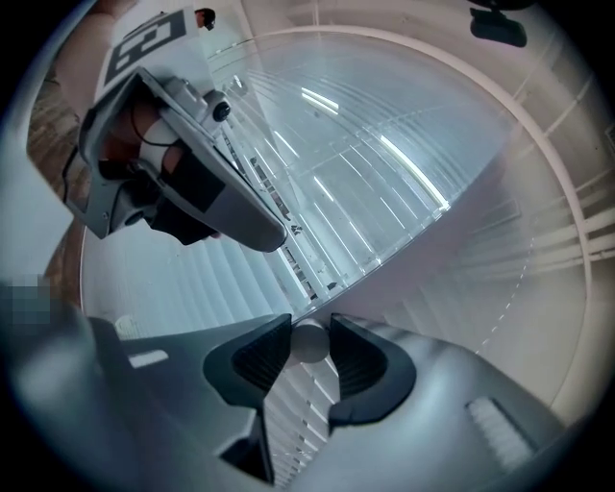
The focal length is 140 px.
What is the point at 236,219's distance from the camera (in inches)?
2.96

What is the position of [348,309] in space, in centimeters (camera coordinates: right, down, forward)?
(3.1, 5.2, 10.6)

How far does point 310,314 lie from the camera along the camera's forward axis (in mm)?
105

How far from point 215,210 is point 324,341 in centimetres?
11.9

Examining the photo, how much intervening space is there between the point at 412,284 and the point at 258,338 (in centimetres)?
12.8

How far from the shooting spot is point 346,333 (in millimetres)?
84

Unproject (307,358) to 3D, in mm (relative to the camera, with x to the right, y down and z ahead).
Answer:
(-1, 94, 100)

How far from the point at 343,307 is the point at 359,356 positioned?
0.041 m

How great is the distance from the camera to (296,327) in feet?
0.331

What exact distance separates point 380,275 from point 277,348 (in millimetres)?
95

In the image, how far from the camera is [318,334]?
0.103m

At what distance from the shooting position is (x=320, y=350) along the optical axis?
10.1cm

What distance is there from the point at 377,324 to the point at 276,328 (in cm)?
6.5

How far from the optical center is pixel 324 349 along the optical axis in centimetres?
10.1

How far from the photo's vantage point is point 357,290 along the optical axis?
0.349ft

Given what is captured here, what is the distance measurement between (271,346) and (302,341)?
31 mm

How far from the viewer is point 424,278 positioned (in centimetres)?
11.2

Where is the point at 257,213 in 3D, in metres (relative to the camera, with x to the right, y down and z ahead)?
(-0.030, -0.017, 0.080)
